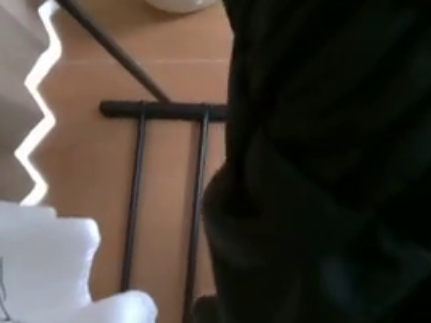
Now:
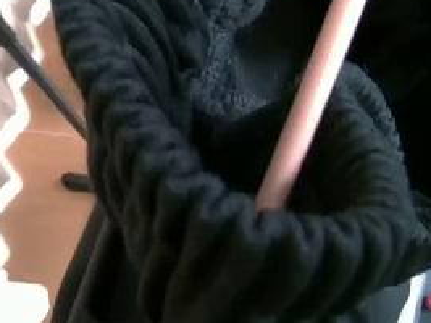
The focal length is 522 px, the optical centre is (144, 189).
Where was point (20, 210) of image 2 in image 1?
[56, 145]
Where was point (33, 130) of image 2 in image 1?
[65, 61]
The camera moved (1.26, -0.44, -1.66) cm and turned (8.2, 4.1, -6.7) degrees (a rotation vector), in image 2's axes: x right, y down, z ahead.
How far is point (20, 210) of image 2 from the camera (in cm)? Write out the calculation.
Match in image 1: (56, 145)
Lens distortion: small
Without the rotation = (56, 145) rotated by (-8.2, -4.1, 6.7) degrees = (19, 207)
Disparity in y = 207 - 210 = -3 px, too small to triangulate
Depth by eye ≈ 143.6 cm
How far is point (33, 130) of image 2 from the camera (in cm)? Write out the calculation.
Match in image 1: (65, 61)
Lens distortion: small
Without the rotation = (65, 61) rotated by (-8.2, -4.1, 6.7) degrees = (40, 126)
Disparity in x = 40 - 33 = 7 px, too small to triangulate
Depth by eye ≈ 150.4 cm
